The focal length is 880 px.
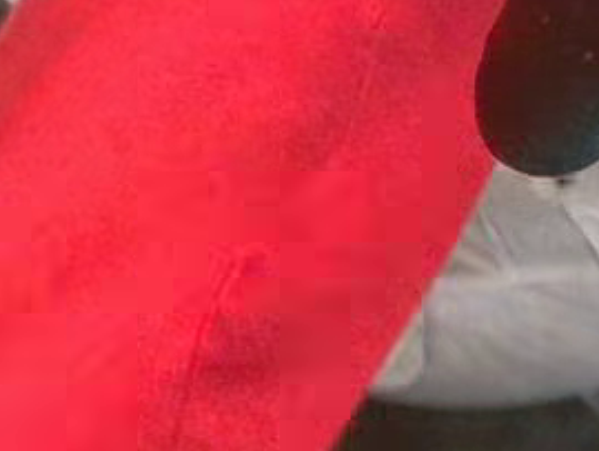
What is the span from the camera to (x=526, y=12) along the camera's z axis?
0.304ft

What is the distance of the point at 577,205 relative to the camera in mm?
560

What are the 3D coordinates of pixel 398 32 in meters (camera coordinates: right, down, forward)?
(0.014, -0.027, 0.126)

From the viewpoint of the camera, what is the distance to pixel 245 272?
119 mm

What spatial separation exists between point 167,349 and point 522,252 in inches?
17.98

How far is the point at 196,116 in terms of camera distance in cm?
12.2

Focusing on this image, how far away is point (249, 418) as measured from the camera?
122mm

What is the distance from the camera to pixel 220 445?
11.9 cm

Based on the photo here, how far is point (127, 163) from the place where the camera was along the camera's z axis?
0.120 metres

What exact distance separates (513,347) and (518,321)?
0.059ft

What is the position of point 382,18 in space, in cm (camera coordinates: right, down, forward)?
(1.2, -2.9, 12.5)

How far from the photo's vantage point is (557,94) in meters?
0.093

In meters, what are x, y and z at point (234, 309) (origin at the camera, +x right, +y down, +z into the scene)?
(-0.009, 0.011, 0.118)

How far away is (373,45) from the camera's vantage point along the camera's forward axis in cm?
12.8
